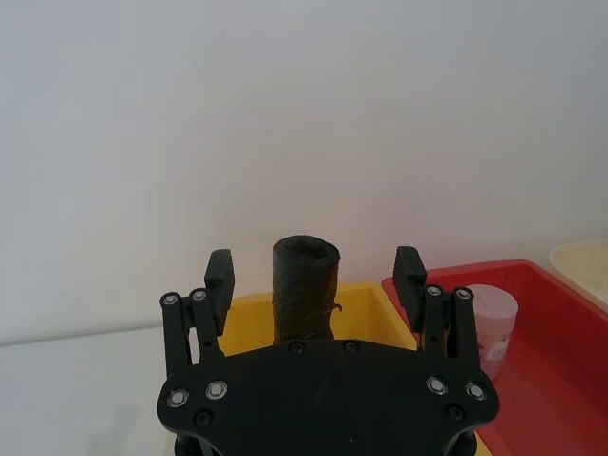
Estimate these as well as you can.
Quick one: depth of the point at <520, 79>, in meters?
0.413m
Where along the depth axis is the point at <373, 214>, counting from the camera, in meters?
0.435m
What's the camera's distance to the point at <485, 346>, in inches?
13.6in
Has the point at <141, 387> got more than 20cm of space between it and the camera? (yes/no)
yes
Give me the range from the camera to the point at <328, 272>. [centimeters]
26.5cm
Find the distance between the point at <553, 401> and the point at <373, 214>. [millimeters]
252mm
